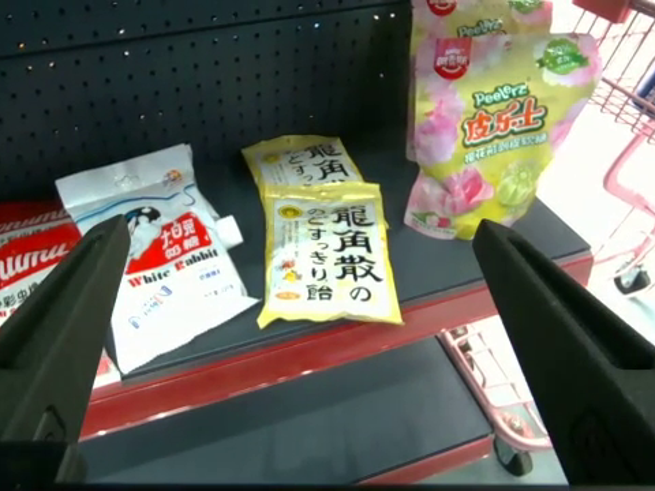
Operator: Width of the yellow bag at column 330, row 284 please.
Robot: 0.122 meters
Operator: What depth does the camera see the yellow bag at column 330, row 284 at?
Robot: 0.428 meters
